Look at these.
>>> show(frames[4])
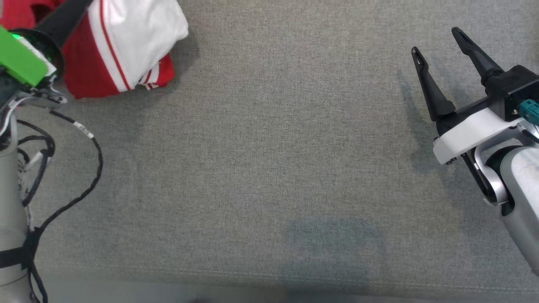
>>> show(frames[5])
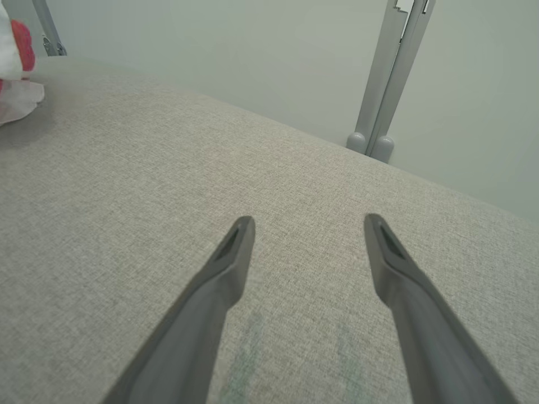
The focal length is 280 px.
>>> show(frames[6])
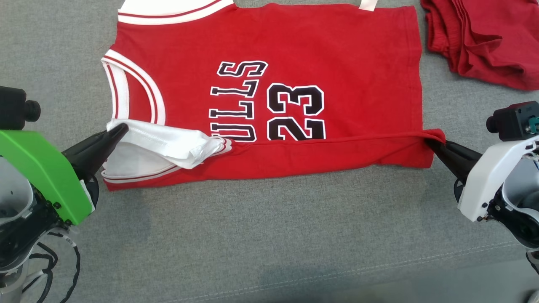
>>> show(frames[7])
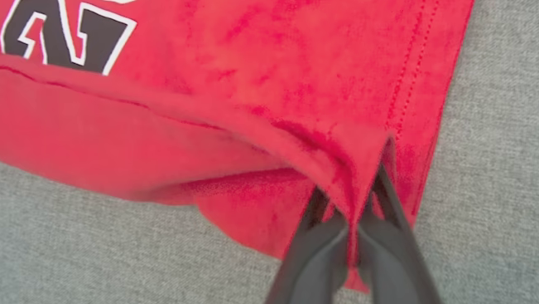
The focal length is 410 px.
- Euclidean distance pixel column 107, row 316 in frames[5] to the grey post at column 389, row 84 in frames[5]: 54cm
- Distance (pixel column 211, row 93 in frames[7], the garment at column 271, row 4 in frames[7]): 4cm
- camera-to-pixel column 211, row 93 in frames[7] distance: 16cm
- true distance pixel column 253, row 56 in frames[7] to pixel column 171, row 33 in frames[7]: 4cm
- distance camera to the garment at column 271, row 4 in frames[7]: 15cm
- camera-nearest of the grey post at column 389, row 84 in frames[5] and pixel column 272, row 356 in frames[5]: pixel column 272, row 356 in frames[5]
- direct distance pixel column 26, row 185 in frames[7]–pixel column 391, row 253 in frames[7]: 18cm
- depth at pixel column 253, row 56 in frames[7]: 16cm
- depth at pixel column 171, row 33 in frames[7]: 17cm
